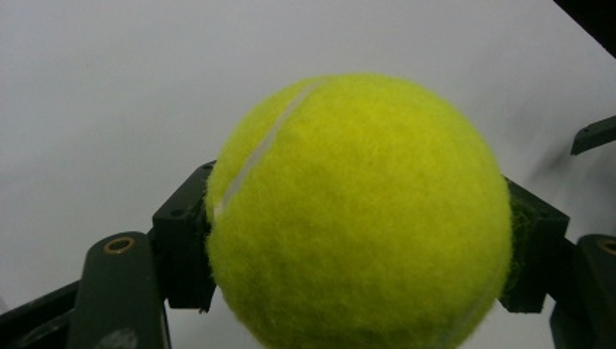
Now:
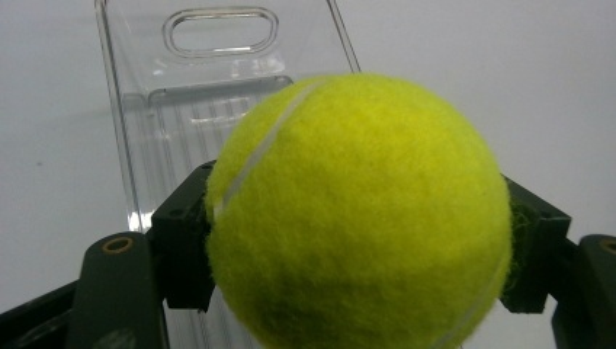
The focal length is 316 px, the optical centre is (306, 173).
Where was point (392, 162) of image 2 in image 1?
moved
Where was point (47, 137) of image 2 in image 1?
out of view
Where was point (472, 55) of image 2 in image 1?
[209, 59]
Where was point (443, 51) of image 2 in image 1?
[168, 67]
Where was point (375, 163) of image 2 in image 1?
moved
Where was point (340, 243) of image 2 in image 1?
moved
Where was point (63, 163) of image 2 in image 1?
out of view
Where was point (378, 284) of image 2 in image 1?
moved
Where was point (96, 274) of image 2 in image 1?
on the gripper
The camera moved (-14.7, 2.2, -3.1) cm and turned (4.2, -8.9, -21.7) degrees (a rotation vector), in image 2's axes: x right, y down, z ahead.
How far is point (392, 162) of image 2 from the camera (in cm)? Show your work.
Same point in image 1: it moved, so can't triangulate
Depth by eye ≈ 6.0 cm
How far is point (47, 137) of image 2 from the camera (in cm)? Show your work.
Same point in image 1: out of view, so can't triangulate
Depth by eye ≈ 17.6 cm
